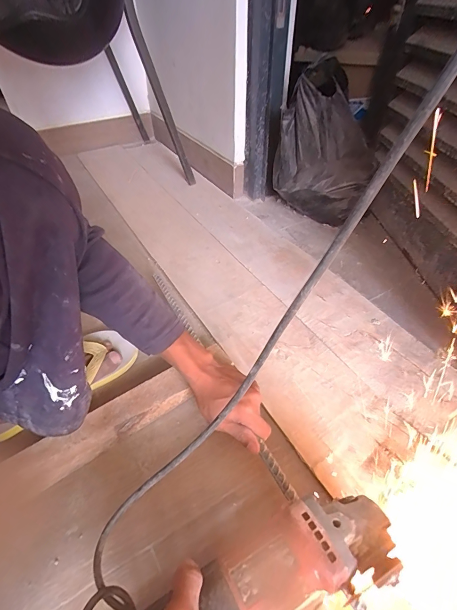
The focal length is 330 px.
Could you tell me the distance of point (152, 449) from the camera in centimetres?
44.0

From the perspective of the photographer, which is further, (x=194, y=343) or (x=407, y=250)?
(x=407, y=250)

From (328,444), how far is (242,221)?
563 millimetres

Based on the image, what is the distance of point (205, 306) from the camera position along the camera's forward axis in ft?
2.06

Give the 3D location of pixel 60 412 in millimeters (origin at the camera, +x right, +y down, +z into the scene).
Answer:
(-172, 110, 337)

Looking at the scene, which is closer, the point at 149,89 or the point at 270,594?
the point at 270,594

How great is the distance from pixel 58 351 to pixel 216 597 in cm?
22.7

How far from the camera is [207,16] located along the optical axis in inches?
28.83

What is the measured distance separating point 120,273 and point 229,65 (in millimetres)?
616

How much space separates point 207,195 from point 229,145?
0.15m

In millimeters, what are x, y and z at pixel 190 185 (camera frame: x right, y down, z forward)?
(-116, -364, 1009)

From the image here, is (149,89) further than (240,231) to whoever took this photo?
Yes

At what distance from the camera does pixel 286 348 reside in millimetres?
547

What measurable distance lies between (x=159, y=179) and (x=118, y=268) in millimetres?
743

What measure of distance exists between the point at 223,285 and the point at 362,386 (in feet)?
1.04

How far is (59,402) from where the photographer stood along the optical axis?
1.074 ft

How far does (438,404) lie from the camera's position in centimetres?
47.5

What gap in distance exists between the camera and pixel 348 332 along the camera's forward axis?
575mm

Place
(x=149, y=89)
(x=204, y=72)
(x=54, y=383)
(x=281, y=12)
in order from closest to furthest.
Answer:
1. (x=54, y=383)
2. (x=281, y=12)
3. (x=204, y=72)
4. (x=149, y=89)

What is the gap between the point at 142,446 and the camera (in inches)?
17.45

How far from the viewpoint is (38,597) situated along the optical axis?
0.34 m

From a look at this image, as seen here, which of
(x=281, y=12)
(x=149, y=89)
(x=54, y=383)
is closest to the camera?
(x=54, y=383)

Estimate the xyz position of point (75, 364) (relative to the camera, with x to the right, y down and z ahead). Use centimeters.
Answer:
(-14.2, 5.5, 30.5)
